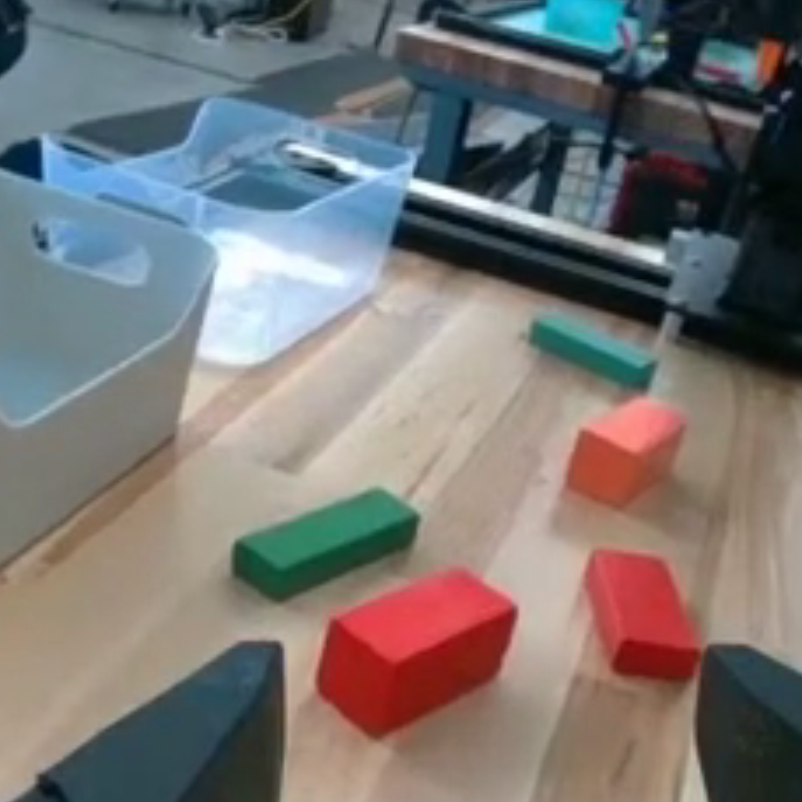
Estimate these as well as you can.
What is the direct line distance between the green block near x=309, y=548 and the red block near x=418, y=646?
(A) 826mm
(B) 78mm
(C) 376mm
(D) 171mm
B

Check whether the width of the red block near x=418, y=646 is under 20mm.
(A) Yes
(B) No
B

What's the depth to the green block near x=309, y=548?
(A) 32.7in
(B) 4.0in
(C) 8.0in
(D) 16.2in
D

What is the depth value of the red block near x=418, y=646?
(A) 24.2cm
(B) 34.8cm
B

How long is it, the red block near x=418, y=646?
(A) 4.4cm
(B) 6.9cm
B

